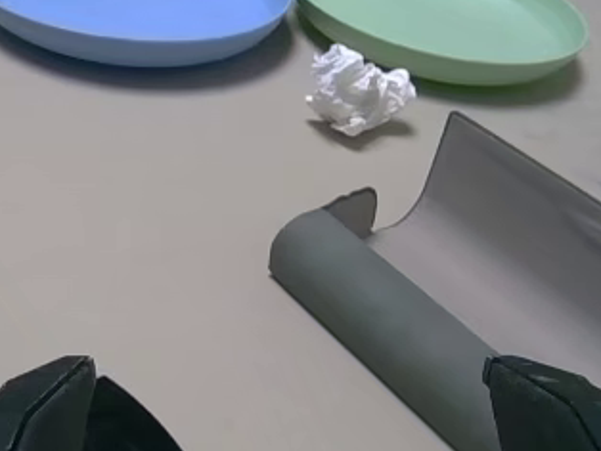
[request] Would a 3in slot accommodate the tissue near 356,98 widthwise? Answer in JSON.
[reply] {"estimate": true}
